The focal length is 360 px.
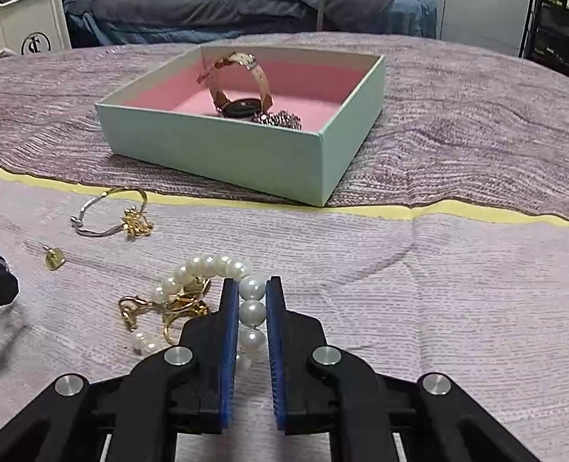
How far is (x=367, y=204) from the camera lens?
0.206 metres

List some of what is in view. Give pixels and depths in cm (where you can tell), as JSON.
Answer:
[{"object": "pearl bracelet", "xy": [209, 269]}, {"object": "silver chain", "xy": [282, 120]}, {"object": "watch", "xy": [241, 89], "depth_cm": 34.3}]

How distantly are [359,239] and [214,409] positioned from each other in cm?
13.6

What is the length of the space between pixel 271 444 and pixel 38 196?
0.255 meters

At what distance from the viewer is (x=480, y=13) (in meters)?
1.037

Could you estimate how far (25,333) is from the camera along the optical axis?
146mm

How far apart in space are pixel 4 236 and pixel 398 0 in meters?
0.973

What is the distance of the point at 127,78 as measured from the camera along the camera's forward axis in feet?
1.360

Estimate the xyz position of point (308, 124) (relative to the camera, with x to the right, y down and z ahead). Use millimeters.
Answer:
(21, -86, 280)

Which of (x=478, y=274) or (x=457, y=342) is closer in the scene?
(x=457, y=342)

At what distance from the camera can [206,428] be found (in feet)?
0.211

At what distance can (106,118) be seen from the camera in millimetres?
249

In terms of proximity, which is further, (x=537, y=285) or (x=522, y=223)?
(x=522, y=223)

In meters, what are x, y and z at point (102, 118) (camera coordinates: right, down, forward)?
(-0.148, -0.090, 0.252)

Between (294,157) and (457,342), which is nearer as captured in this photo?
(457,342)

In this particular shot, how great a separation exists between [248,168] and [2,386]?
7.38 inches

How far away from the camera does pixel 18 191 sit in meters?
0.245

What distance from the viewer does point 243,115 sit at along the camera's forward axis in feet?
0.948
